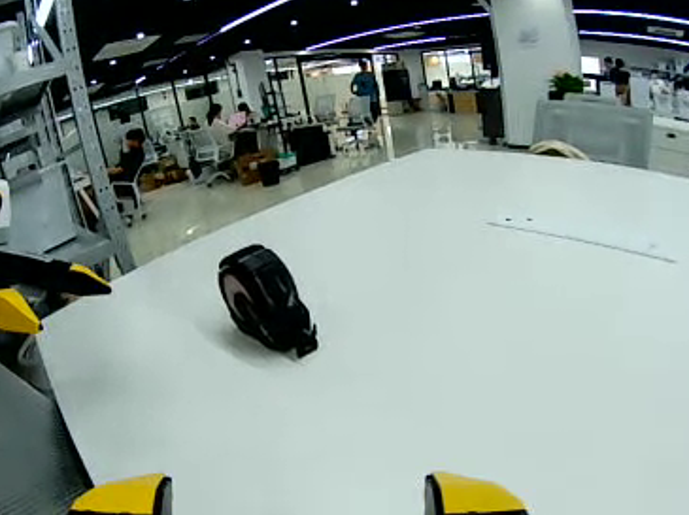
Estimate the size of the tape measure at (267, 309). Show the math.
Actual span ≈ 10.2 cm
Edge pixels: (239, 249), (287, 351)
Span in pixels = √((287 - 239)² + (351 - 249)²) = 113 px
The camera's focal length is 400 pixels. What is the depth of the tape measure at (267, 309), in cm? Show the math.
Depth = focal length · actual span / span in pixels = 400 · 10.2 / 113 = 36.1 cm
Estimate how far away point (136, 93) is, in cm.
487.4
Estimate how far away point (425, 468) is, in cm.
21.6
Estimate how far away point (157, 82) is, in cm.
503.9
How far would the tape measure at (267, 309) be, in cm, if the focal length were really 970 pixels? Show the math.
Depth = focal length · actual span / span in pixels = 970 · 10.2 / 113 = 87.6 cm
